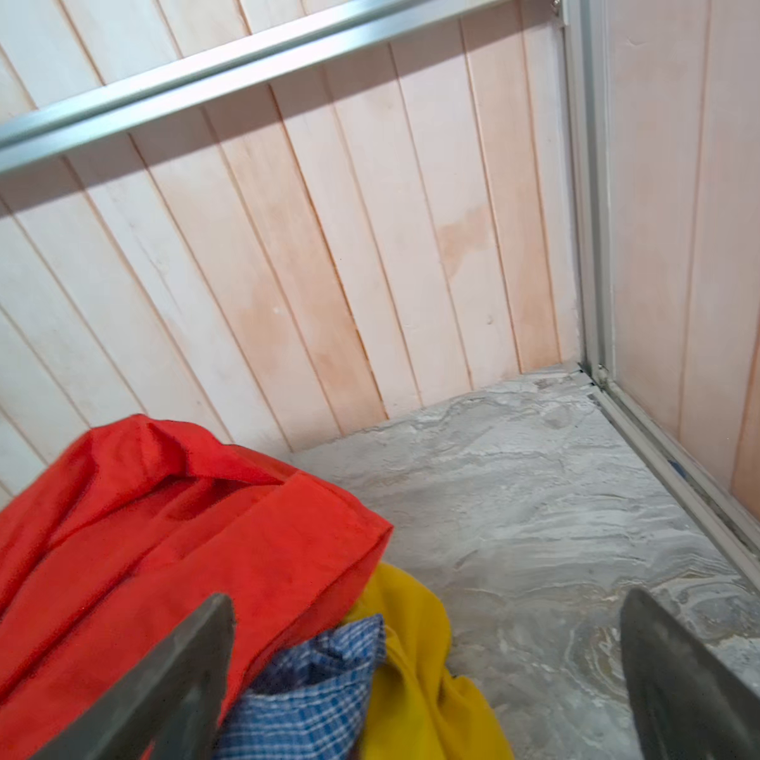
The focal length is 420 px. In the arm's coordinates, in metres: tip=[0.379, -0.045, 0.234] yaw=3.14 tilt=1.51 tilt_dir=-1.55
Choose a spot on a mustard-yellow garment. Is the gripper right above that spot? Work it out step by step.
Mustard-yellow garment: pixel (430, 719)
Where the gripper would land: below the image
Offset right in the image: about -0.036 m
Offset up in the image: about 0.039 m
Image right, in the arm's axes = (cos(yaw), sin(yaw)) = (cos(3.14), sin(3.14)) = (-1.000, 0.002)
Image up, in the arm's axes = (-sin(yaw), cos(yaw)) = (-0.002, -1.000)
Move = offset right * image right + offset up * image up = -0.036 * (-1.000, 0.002) + 0.039 * (-0.002, -1.000) = (0.036, -0.039) m
Goal = tip + move = (0.379, -0.045) + (0.036, -0.039) = (0.415, -0.084) m
Length of the move = sqrt(0.036^2 + (-0.039)^2) = 0.053 m
Lined up (within 0.02 m)? 0.053 >= 0.02, so no
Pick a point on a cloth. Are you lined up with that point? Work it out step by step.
Cloth: pixel (160, 518)
Where the gripper would land: below the image
Offset right in the image: about -0.182 m
Offset up in the image: about 0.125 m
Image right, in the arm's axes = (cos(yaw), sin(yaw)) = (cos(3.14), sin(3.14)) = (-1.000, 0.002)
Image up, in the arm's axes = (-sin(yaw), cos(yaw)) = (-0.002, -1.000)
Move = offset right * image right + offset up * image up = -0.182 * (-1.000, 0.002) + 0.125 * (-0.002, -1.000) = (0.182, -0.125) m
Goal = tip + move = (0.379, -0.045) + (0.182, -0.125) = (0.561, -0.170) m
Length of the move = sqrt(0.182^2 + (-0.125)^2) = 0.221 m
Lined up (within 0.02 m)? 0.221 >= 0.02, so no
